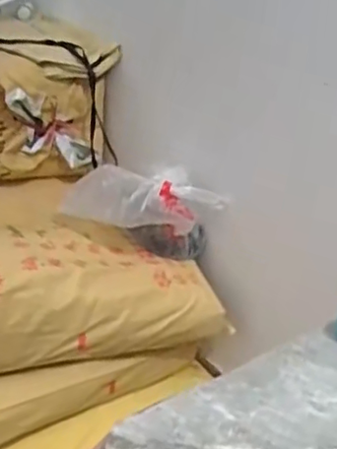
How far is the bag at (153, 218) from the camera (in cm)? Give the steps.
Opposite edges: (67, 192), (203, 251)
Actual size ≈ 30.8 cm
Size in the image = √((203 − 67)² + (251 − 192)²) = 148 px
Focal length ≈ 620 px
Depth = focal length × actual size / size in the image = 620 × 30.8 / 148 = 129.0 cm
